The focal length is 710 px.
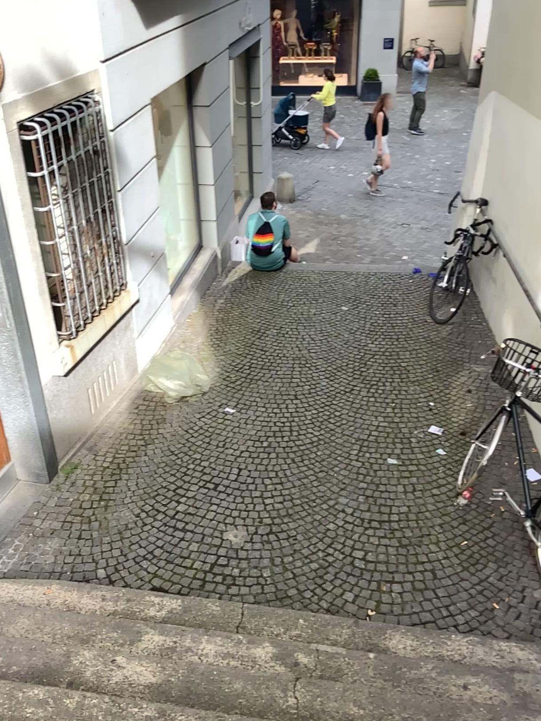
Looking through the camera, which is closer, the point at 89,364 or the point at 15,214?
the point at 15,214

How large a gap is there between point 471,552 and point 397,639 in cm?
106

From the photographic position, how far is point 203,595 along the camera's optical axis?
3.76 meters

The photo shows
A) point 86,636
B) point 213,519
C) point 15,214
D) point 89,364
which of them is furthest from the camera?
point 89,364

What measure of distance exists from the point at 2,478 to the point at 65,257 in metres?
1.46

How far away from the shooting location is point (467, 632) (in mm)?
3515

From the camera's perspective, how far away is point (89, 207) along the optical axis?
4660 millimetres

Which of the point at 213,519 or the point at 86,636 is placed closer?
the point at 86,636

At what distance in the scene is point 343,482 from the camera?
186 inches

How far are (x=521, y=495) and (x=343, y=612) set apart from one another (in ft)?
4.24

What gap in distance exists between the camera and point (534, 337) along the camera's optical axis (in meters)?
4.97

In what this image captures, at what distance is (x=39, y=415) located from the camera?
4479 millimetres

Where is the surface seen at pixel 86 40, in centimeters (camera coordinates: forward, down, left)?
(456, -204, 118)

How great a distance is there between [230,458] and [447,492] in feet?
4.87

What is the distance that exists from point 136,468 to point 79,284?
129 centimetres

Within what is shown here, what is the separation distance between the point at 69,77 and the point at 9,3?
672mm

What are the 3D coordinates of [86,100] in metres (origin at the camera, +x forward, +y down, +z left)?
(4.55, -1.66, 1.18)

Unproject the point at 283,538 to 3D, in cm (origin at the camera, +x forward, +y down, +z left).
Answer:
(425, 108, -8)

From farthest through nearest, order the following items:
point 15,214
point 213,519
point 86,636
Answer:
point 213,519
point 15,214
point 86,636

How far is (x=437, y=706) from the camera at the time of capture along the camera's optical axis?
2.70 metres

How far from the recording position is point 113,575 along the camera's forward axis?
3.93m

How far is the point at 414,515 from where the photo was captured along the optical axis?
4424mm
